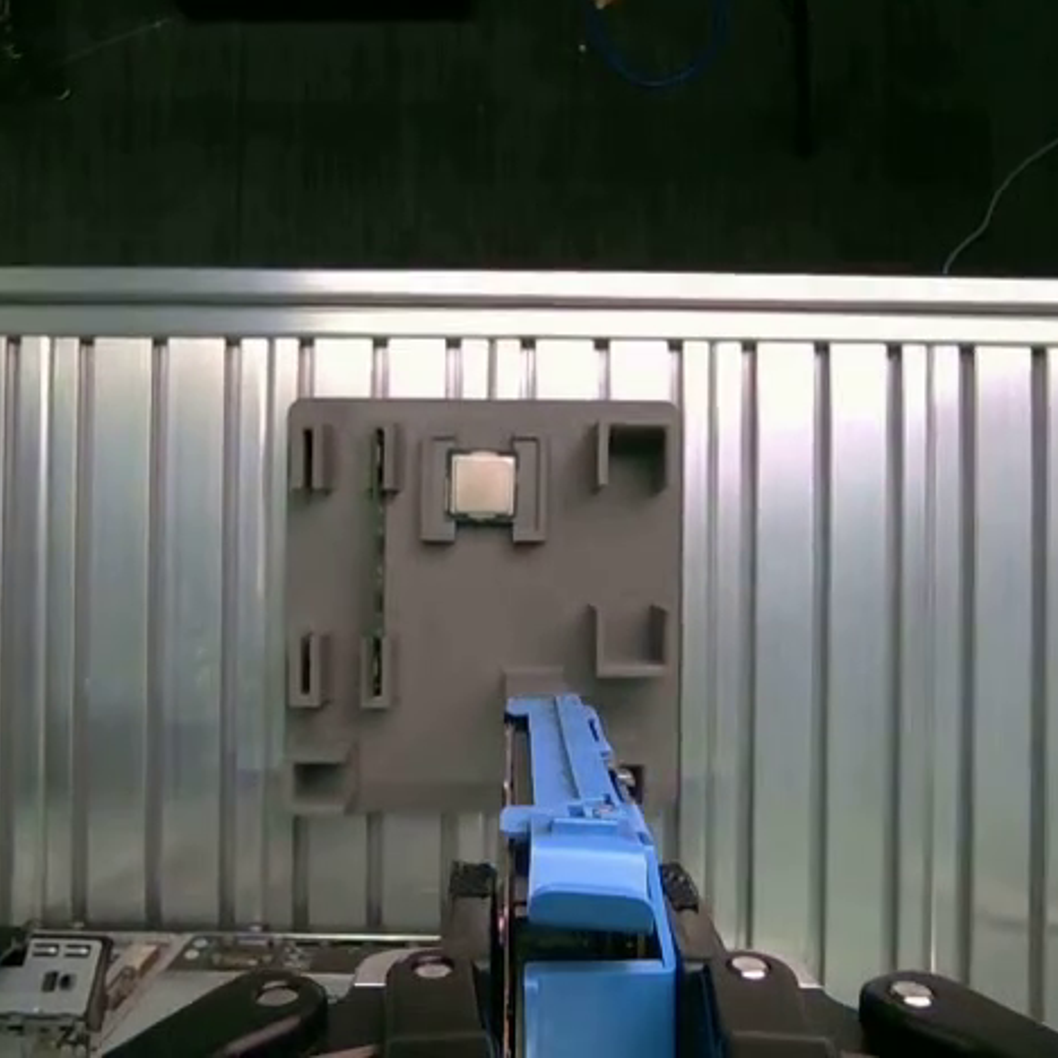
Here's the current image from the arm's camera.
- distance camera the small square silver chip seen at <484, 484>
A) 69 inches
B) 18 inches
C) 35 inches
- B
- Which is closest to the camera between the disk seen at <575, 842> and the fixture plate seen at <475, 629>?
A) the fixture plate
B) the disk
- B
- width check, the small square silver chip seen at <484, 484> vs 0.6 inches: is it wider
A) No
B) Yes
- B
